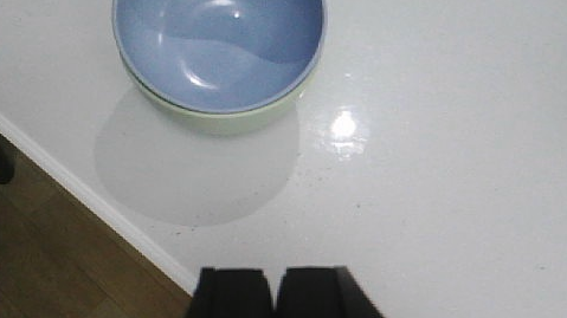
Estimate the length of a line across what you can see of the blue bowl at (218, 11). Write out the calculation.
Real size ~ 13.4 cm
Opposite edges: (114, 17), (323, 17)
Apparent size = 323 - 114 = 209 px
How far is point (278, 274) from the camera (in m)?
0.361
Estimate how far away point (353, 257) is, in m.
0.370
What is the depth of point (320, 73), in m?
0.442
